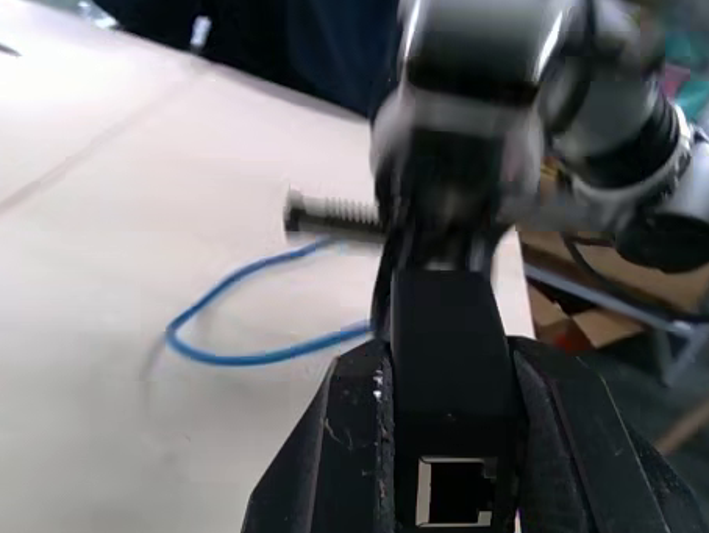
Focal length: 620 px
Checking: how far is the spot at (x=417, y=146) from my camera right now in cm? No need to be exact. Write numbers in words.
twenty centimetres
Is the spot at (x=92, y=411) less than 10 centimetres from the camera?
no
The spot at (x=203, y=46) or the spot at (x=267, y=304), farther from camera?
the spot at (x=203, y=46)
